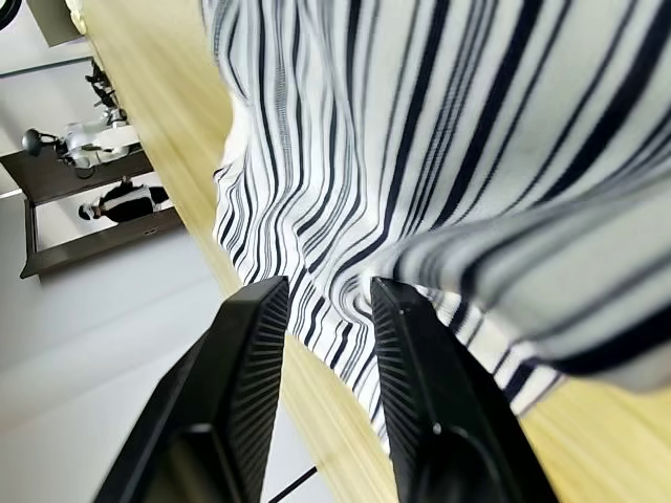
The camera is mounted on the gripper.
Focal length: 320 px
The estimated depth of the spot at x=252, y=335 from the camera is 6.6 cm.
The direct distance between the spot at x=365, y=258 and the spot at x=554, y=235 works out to 6.6 cm.
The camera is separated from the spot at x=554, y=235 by 7.3 cm.
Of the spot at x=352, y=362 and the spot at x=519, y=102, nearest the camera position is the spot at x=519, y=102.
